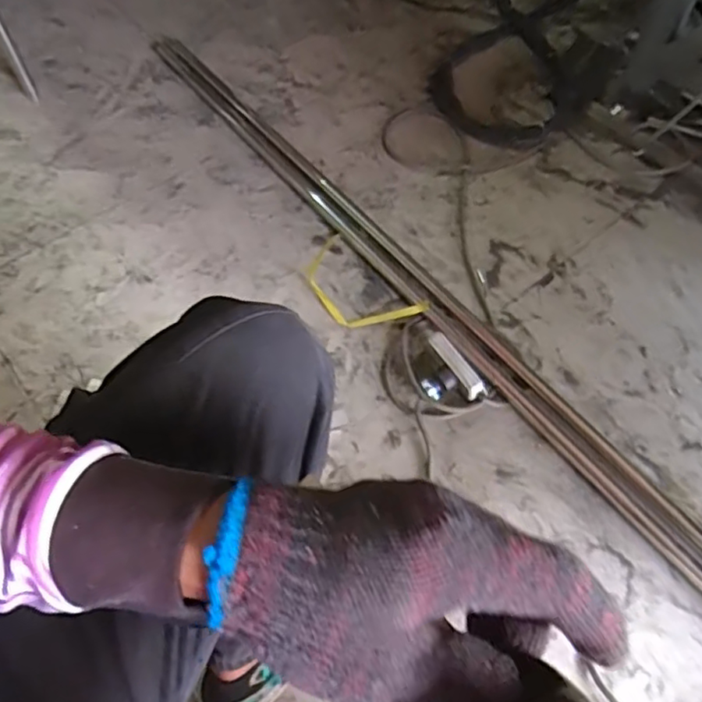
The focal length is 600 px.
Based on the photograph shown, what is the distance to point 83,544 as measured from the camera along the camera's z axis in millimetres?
233

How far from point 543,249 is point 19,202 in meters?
0.910

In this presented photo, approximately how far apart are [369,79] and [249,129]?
0.853 feet

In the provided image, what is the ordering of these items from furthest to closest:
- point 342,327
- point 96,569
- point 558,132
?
point 558,132
point 342,327
point 96,569

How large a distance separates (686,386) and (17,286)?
3.424ft

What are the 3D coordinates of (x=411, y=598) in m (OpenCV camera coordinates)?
(0.021, 0.088, 0.214)

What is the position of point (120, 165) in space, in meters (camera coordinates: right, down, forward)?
(-0.418, -0.336, 1.097)

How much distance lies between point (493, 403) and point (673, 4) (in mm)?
741

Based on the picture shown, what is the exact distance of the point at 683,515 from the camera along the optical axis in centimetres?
80.4

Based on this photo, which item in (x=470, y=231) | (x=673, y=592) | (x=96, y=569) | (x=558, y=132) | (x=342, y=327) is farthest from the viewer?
(x=558, y=132)

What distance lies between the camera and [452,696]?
22.4cm

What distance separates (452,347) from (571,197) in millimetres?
414

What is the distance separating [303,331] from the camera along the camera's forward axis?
1.327 feet

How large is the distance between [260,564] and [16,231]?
1.008 m

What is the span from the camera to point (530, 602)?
219mm

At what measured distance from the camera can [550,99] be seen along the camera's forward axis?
1178mm

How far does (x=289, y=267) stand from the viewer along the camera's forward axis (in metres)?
0.997

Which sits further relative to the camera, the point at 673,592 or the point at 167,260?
the point at 167,260

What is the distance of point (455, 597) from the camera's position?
218 millimetres

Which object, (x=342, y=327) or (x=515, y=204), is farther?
(x=515, y=204)

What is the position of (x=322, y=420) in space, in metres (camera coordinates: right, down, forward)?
(-0.019, 0.046, 0.401)

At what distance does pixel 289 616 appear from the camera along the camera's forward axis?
0.702 ft
